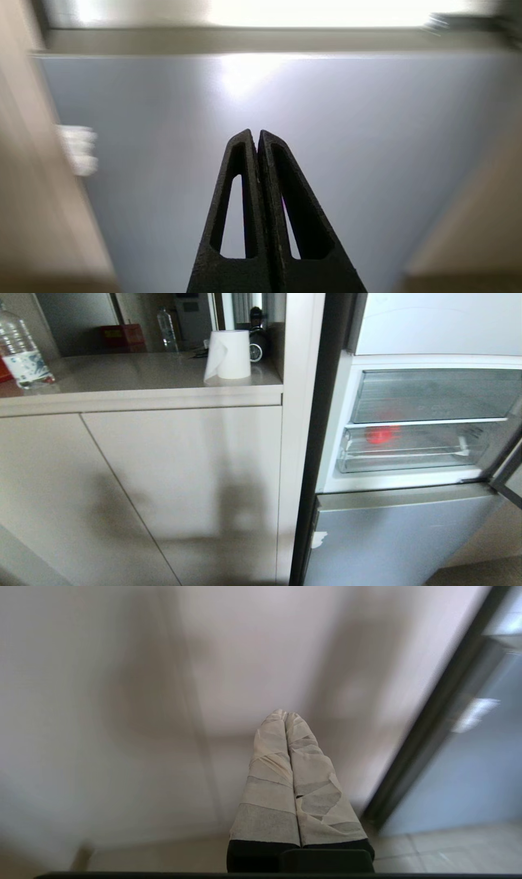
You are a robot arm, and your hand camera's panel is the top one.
how far away is the grey-blue fridge panel at (316,118) from the camera in this shot
(in inches) No need to be exact. Use a full sentence.
The depth at the grey-blue fridge panel at (316,118) is 21in.
The point at (508,77): more than 11in from the lens or not? Reply YES or NO.
YES
Give me the range from the camera to the point at (320,97). (in inches) No need to be exact. Use a full sentence.
From where the picture was taken, the point at (320,97) is about 20in away.
Identify the one closer to the camera: the point at (178,216) or the point at (302,31). Use a full sentence.
Measured from the camera, the closer of the point at (178,216) and the point at (302,31) is the point at (302,31).
